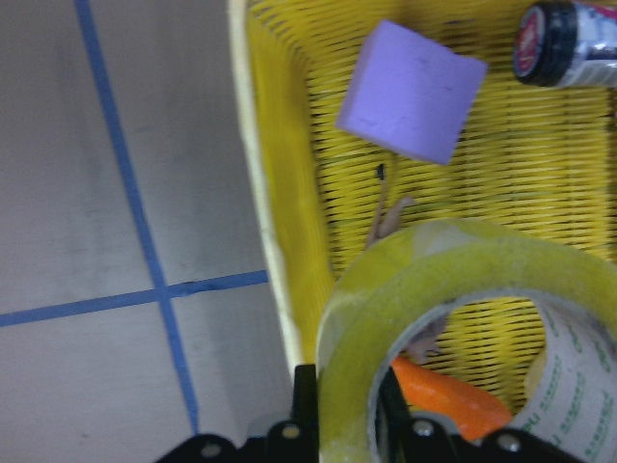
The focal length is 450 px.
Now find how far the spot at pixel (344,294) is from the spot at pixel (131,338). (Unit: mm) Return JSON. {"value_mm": 240}
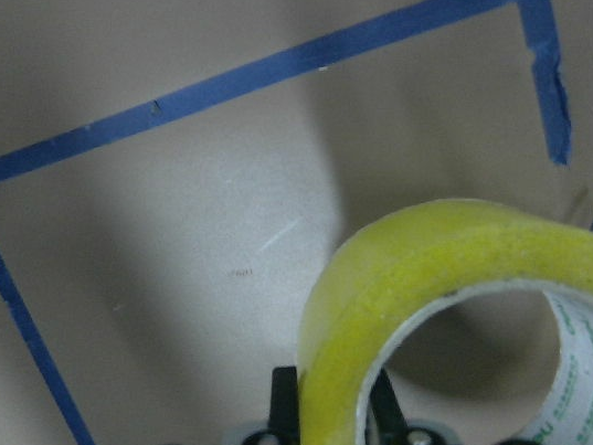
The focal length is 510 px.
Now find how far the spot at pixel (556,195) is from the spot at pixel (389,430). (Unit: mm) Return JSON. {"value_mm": 109}
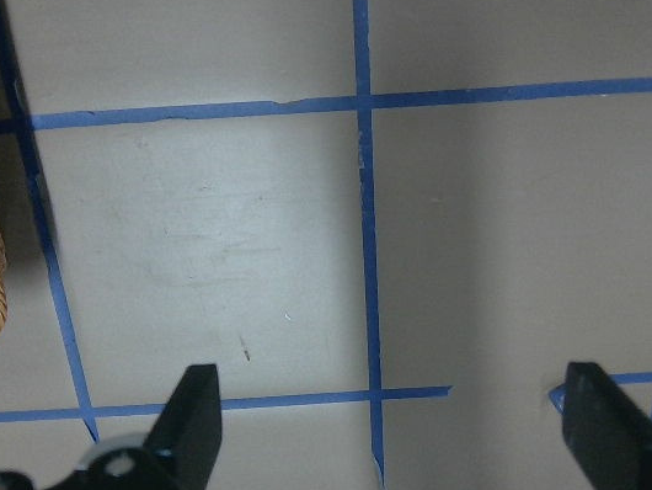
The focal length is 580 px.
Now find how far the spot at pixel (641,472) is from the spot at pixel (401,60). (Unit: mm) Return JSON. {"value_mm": 329}
